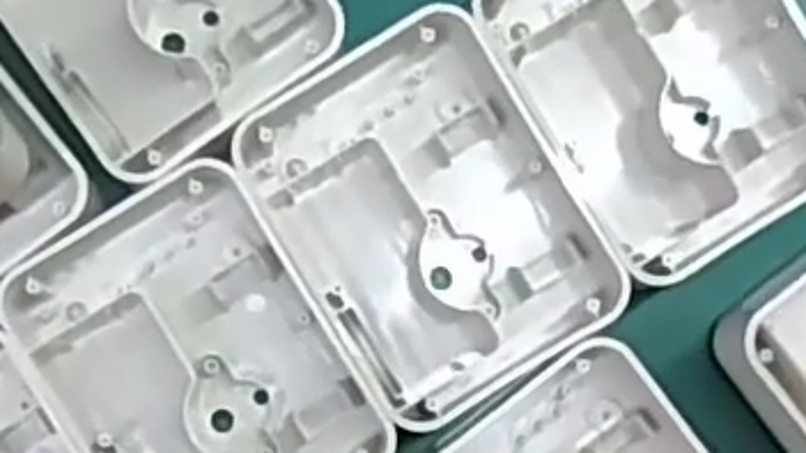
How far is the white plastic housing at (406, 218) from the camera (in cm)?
47.0
